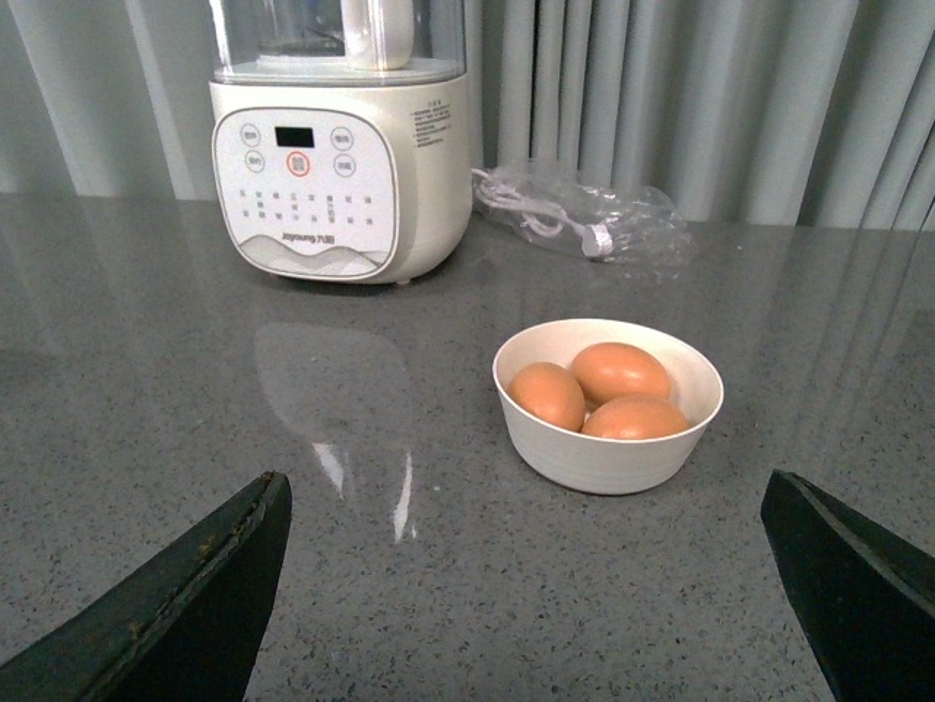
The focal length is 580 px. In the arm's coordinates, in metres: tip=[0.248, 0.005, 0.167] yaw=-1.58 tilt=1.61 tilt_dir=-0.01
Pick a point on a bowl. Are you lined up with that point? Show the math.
Bowl: pixel (589, 464)
Spot straight below the gripper: below the image
Offset right in the image ≈ 0.045 m
Offset up in the image ≈ 0.140 m
Image right, in the arm's axes = (cos(yaw), sin(yaw)) = (cos(-1.58), sin(-1.58)) = (-0.009, -1.000)
Image up, in the arm's axes = (-sin(yaw), cos(yaw)) = (1.000, -0.009)
Move = offset right × image right + offset up × image up = 0.045 × (-0.009, -1.000) + 0.140 × (1.000, -0.009) = (0.140, -0.046) m
Goal = tip + move = (0.248, 0.005) + (0.140, -0.046) = (0.388, -0.041) m
Length of the move = √(0.140² + (-0.046)²) = 0.147 m
Lined up (within 0.02 m)? 0.147 ≥ 0.02, so no
